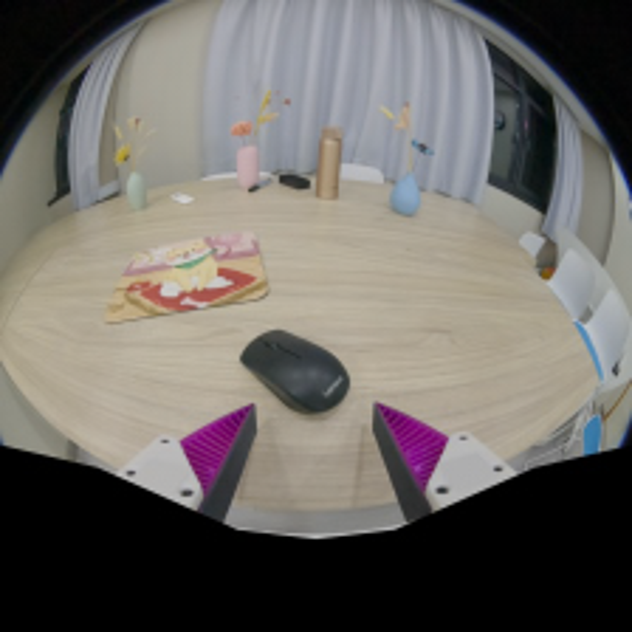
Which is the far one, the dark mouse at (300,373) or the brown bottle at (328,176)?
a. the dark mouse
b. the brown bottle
b
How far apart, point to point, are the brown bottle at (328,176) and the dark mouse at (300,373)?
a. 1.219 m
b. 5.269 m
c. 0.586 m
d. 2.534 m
c
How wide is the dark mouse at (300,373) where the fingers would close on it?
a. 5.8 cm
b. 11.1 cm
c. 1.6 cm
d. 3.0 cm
a
